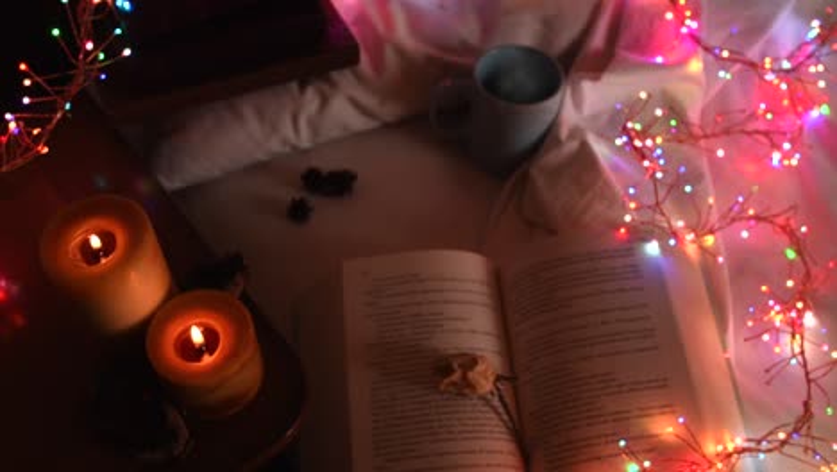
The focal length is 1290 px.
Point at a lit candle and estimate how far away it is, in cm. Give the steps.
Location: (108, 261)
Opposite edges: (68, 206), (147, 319)
Size in pixels = sqrt((147 - 68)^2 + (319 - 206)^2) = 138 px
Real size ≈ 9.1 cm
Depth = focal length * real size / size in pixels = 1290 * 9.1 / 138 = 85.1 cm
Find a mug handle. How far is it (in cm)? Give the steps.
Location: (451, 106)
Opposite edges: (446, 136), (456, 79)
Size in pixels = sqrt((456 - 446)^2 + (136 - 79)^2) = 58 px
Real size ≈ 5.2 cm
Depth = focal length * real size / size in pixels = 1290 * 5.2 / 58 = 115.7 cm
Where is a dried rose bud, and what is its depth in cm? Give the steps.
Location: (467, 374)
Opposite edges: (439, 370), (496, 378)
Size in pixels = sqrt((496 - 439)^2 + (378 - 370)^2) = 58 px
Real size ≈ 4.4 cm
Depth = focal length * real size / size in pixels = 1290 * 4.4 / 58 = 97.9 cm
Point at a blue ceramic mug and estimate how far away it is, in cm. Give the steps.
Location: (501, 106)
Opposite edges: (462, 140), (553, 59)
Size in pixels = sqrt((553 - 462)^2 + (140 - 59)^2) = 122 px
Real size ≈ 10.6 cm
Depth = focal length * real size / size in pixels = 1290 * 10.6 / 122 = 112.1 cm
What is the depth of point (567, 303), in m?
1.036
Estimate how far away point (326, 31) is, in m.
1.089
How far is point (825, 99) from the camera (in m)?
1.146
